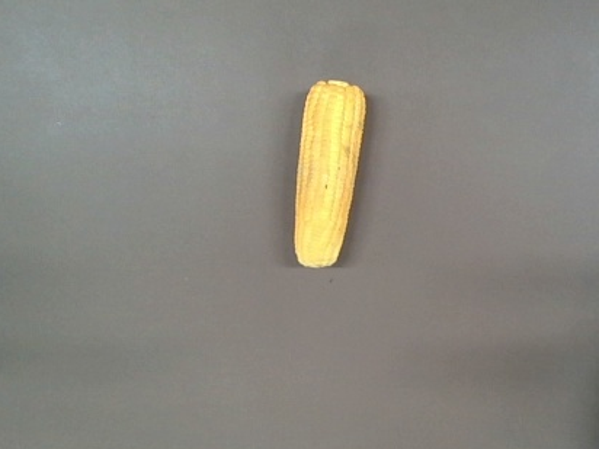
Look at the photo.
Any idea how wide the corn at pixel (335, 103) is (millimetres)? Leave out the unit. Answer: 46
